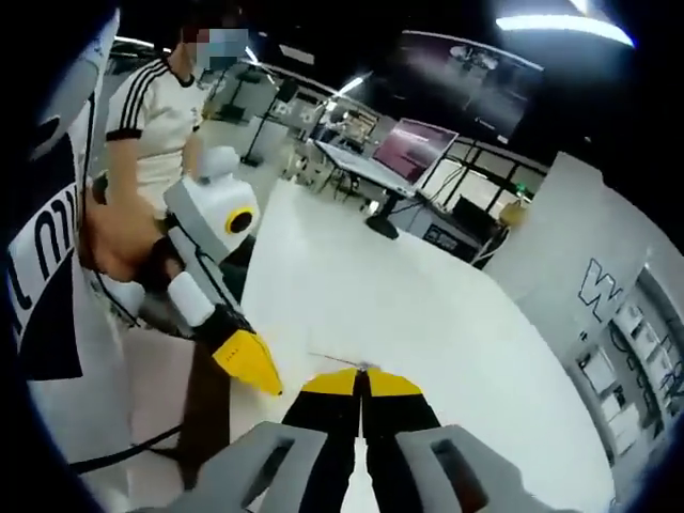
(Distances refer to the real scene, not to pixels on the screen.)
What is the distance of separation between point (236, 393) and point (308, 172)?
14.375 feet

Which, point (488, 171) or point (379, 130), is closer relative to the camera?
point (488, 171)

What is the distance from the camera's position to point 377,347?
10.22 inches

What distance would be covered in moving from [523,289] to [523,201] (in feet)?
4.21

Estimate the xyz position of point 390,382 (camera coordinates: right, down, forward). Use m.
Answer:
(0.017, 0.053, 0.093)

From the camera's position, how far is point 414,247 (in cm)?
68.9

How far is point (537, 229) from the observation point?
2.06 meters

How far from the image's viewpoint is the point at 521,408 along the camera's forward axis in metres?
0.27

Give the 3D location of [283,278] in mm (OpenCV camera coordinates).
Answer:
(-89, 15, 277)

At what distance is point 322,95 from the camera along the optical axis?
4257mm

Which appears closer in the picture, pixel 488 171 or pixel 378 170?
pixel 378 170

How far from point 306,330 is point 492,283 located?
1.07 meters

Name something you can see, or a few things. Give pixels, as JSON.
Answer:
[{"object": "white striped shirt", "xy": [160, 118]}]

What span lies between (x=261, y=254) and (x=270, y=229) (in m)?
0.08

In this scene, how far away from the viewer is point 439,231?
7.503ft

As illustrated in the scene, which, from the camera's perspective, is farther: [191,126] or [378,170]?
[378,170]

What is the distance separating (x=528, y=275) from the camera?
210.6 centimetres

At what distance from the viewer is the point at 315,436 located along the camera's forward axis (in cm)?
5.2
